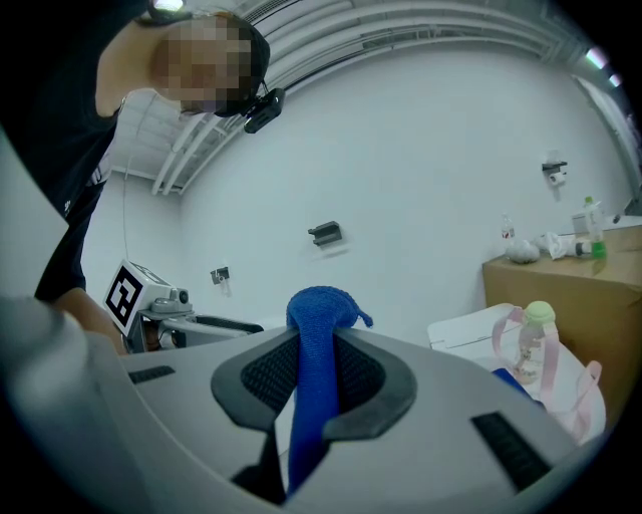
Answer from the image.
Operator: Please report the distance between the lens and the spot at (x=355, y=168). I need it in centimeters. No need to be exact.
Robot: Roughly 88 cm.
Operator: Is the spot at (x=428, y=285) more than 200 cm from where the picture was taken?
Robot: No.
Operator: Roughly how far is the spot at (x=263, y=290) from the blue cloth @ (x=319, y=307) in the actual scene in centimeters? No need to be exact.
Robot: Roughly 119 cm.
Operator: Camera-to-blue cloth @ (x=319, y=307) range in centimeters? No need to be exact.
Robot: Roughly 10 cm.
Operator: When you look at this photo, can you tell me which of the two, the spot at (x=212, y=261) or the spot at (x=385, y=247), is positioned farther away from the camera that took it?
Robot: The spot at (x=212, y=261).
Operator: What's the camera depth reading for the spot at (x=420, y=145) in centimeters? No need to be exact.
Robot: Roughly 71 cm.
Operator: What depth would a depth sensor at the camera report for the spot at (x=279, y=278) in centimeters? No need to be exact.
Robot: Roughly 110 cm.
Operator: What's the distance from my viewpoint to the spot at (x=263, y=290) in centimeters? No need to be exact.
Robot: Roughly 117 cm.
